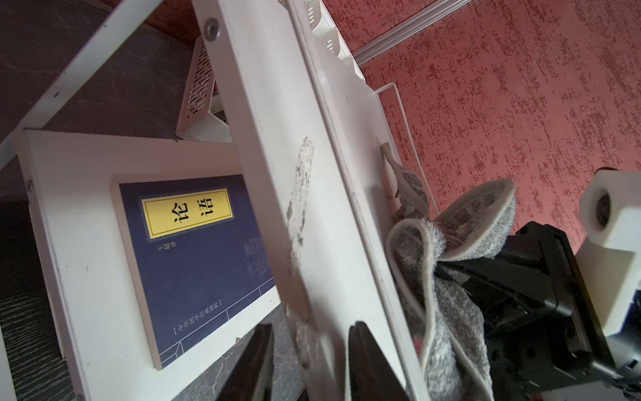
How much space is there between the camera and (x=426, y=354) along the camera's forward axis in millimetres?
150

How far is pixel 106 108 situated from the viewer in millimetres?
374

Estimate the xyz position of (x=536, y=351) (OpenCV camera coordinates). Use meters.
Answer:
(0.141, 0.092, 0.187)

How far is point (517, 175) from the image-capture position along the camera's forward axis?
2.340 ft

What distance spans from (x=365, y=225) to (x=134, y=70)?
49.5 centimetres

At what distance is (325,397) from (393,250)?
0.374ft

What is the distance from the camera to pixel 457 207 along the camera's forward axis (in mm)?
199

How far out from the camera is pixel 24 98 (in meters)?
0.297

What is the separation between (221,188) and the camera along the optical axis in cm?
28.5

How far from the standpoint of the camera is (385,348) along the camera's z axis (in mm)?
118

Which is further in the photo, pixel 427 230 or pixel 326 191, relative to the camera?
pixel 427 230

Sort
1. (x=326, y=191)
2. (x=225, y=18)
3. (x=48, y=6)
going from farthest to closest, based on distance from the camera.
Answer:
(x=48, y=6), (x=326, y=191), (x=225, y=18)

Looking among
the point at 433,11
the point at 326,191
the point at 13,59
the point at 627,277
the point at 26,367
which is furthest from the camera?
the point at 433,11

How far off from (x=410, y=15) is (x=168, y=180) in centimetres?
80.3

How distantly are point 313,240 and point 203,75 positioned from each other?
511 millimetres

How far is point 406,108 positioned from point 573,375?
743 millimetres

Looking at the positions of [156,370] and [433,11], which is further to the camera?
[433,11]

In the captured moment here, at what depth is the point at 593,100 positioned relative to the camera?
0.639 m

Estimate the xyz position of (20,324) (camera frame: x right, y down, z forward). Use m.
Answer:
(-0.291, 0.111, 0.256)

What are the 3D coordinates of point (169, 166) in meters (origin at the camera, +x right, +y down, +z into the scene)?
(-0.140, -0.030, 0.242)

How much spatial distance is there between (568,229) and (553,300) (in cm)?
68.8

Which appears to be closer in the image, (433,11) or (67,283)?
(67,283)

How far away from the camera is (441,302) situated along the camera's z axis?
7.20 inches
